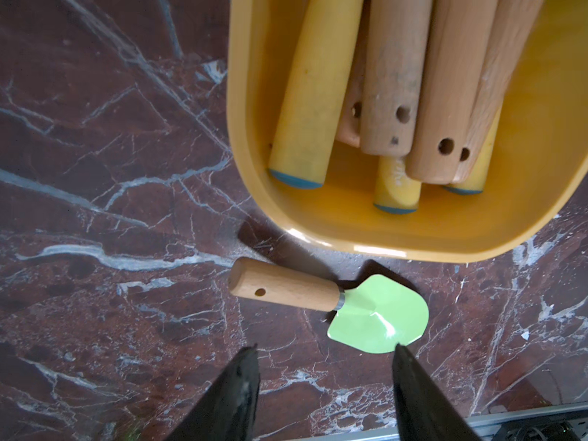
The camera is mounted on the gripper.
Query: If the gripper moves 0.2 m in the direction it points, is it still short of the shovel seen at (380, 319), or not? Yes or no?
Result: No
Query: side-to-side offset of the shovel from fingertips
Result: Estimate: 0.050 m to the right.
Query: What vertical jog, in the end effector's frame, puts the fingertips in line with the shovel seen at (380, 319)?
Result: Move the gripper 0.085 m down.
